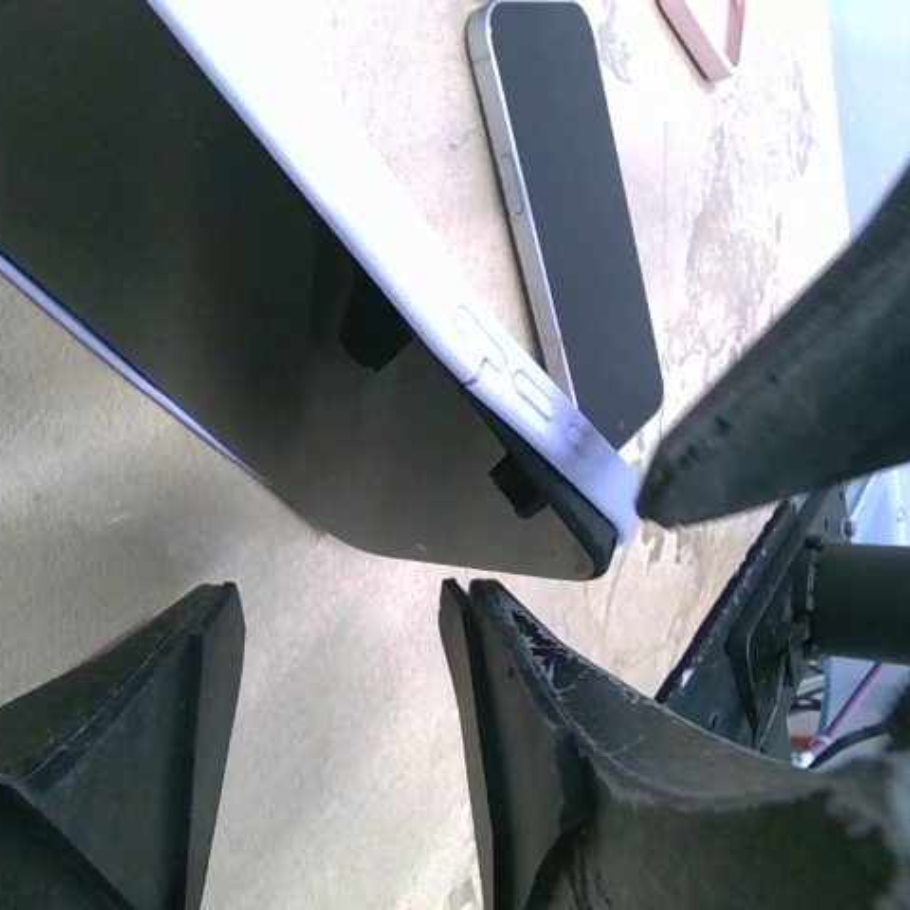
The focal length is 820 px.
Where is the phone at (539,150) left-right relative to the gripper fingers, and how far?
Maybe 52 millimetres to the right.

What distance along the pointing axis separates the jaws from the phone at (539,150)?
I'd say 156 millimetres.

